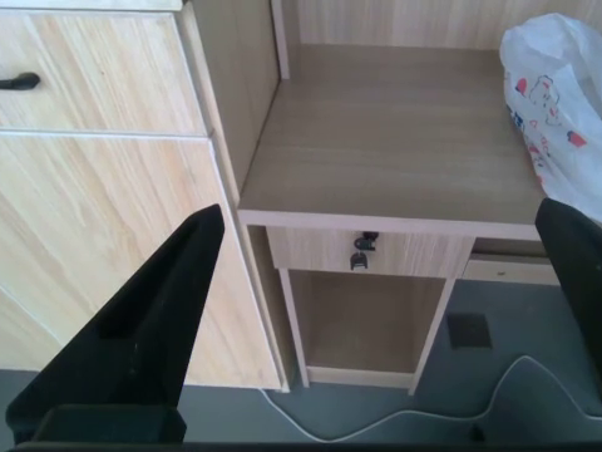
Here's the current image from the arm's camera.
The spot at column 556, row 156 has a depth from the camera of 48.8 centimeters.
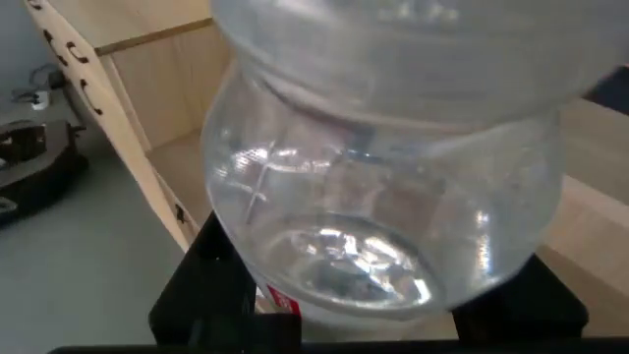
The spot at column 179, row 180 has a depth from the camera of 74.6 centimeters.
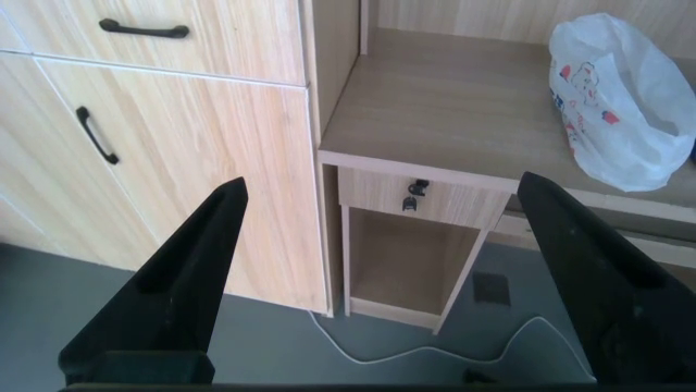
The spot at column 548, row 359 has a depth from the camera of 105.0 centimeters.
